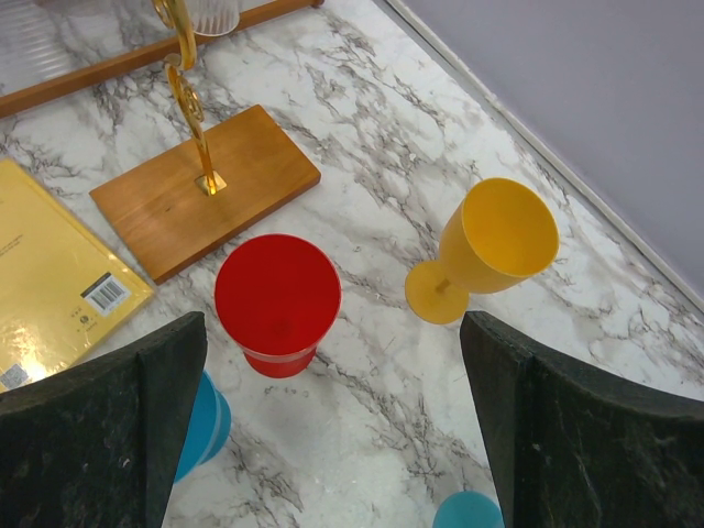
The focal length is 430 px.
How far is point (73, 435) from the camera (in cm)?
7.6
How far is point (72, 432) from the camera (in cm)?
7.6
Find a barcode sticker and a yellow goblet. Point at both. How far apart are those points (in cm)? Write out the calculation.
Barcode sticker: at (108, 292), depth: about 41.0 cm
Yellow goblet: at (499, 239), depth: about 38.4 cm
Gap across the image: about 36.7 cm
Depth gap = 41.0 - 38.4 = 2.6 cm
Straight-line distance = sqrt(gap across the image^2 + depth gap^2) = sqrt(36.7^2 + 2.6^2) = 36.8 cm
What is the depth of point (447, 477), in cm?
41.6
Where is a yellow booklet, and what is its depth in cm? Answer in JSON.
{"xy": [67, 290], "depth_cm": 40.4}
